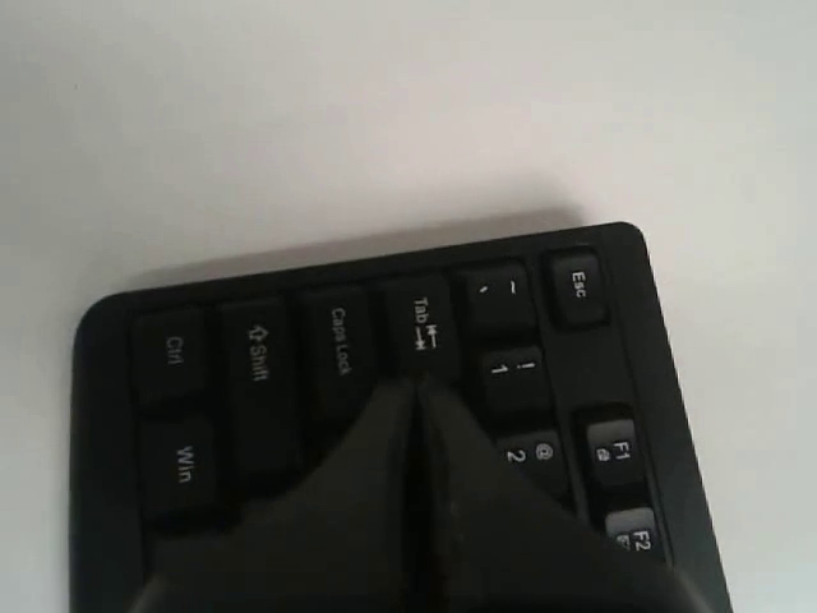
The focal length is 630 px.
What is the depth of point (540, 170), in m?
0.174
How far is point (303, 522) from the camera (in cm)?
6.6
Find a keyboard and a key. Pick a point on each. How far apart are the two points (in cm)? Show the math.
Keyboard: pixel (220, 388), depth ~ 14.2 cm
Key: pixel (169, 339), depth ~ 14.4 cm
Difference across the image ~ 1.6 cm
Depth difference = 14.4 - 14.2 = 0.2 cm
Distance = sqrt(difference across the image**2 + depth difference**2) = sqrt(1.6**2 + 0.2**2) = 1.6 cm
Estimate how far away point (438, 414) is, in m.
0.098
